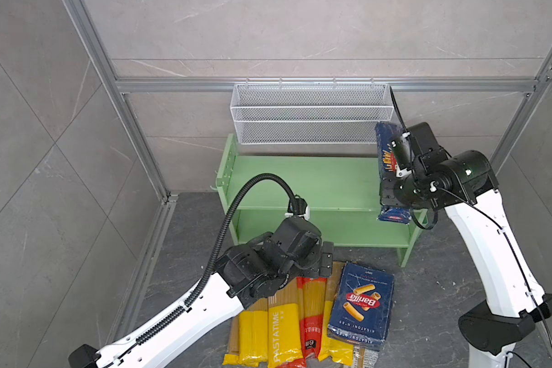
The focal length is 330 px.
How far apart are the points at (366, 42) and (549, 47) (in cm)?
48.5
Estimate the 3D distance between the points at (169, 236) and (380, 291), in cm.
70.6
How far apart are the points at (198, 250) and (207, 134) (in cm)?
37.5
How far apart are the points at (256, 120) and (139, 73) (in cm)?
34.2
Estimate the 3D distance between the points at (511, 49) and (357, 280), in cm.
73.7
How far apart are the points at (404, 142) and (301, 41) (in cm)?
49.7
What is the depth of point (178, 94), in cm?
97.0
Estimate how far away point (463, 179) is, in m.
0.457
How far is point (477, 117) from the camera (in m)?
1.034
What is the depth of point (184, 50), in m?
0.872
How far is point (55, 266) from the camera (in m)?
0.747
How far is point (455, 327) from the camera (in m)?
0.908
